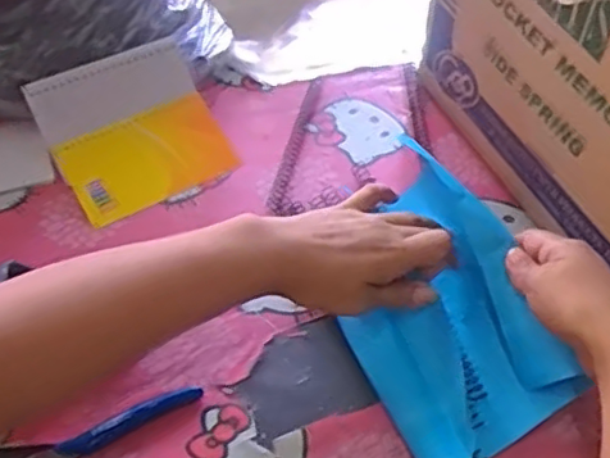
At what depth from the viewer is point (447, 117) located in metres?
0.655

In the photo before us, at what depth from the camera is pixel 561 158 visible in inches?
20.90

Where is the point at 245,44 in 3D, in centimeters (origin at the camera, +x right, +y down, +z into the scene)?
(-5.6, -17.3, 72.4)

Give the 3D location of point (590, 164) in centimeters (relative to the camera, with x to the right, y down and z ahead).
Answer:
(19.2, -4.3, 50.4)

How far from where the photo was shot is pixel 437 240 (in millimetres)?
474

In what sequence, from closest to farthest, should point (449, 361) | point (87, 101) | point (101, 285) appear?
point (101, 285) → point (449, 361) → point (87, 101)

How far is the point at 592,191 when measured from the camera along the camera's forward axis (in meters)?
0.506

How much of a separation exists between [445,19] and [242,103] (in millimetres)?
187

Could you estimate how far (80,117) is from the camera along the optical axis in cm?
63.6

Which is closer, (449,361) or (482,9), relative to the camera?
(449,361)

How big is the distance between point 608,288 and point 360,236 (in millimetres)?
149

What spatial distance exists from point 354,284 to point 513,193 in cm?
20.8

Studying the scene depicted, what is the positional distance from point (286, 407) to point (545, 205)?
0.814 ft

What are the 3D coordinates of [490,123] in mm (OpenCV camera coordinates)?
(149, -84, 609)

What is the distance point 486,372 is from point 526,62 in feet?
0.729

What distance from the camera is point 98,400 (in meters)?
0.501

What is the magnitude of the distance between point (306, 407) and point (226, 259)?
0.127m

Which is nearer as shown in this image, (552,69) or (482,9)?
(552,69)

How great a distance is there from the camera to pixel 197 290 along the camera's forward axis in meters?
0.422

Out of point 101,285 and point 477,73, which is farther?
point 477,73

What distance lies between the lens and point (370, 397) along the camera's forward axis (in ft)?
1.604

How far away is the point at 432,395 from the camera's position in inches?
18.14

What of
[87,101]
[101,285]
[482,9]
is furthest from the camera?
[87,101]
